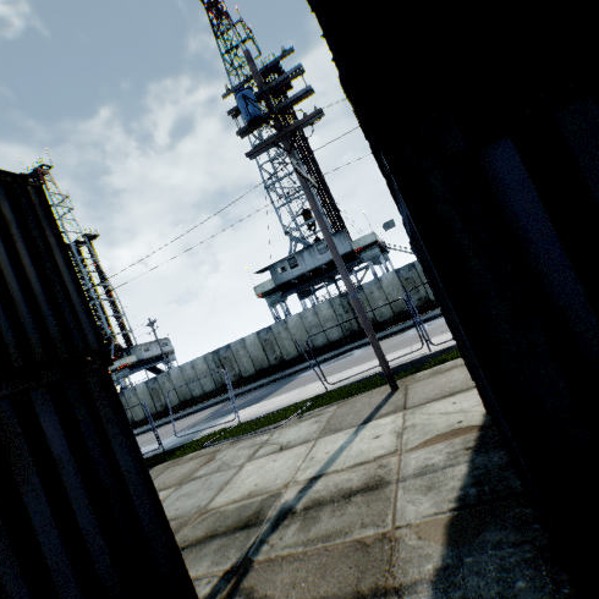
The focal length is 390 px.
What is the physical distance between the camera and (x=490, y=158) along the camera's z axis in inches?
61.1

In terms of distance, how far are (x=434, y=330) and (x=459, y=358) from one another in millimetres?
8179

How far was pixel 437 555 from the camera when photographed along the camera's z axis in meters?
3.64

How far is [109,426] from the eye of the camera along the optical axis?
3.40 meters

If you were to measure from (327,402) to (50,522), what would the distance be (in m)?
9.63

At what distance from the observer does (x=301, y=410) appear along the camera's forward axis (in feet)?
40.0

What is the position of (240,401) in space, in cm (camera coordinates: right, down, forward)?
(-351, 606, 2312)

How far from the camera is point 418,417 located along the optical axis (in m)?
7.40

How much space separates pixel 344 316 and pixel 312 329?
250 cm

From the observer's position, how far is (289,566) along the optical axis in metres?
4.44

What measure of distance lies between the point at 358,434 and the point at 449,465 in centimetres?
286

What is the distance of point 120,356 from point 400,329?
4321cm

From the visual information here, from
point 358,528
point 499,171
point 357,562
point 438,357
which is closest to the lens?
point 499,171

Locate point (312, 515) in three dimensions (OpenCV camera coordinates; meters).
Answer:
(0.18, 2.99, 5.40)

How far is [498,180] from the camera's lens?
5.08ft

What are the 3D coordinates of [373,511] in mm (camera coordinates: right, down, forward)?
(917, 2631, 4839)

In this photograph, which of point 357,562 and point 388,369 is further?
point 388,369

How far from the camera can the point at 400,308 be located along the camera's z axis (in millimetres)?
26044

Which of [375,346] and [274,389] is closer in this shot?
[375,346]

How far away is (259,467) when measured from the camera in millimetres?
8468

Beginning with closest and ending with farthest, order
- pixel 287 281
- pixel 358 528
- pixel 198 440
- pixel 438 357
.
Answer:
pixel 358 528, pixel 438 357, pixel 198 440, pixel 287 281

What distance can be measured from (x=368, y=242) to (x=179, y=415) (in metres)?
19.6

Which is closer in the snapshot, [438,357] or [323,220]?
[323,220]
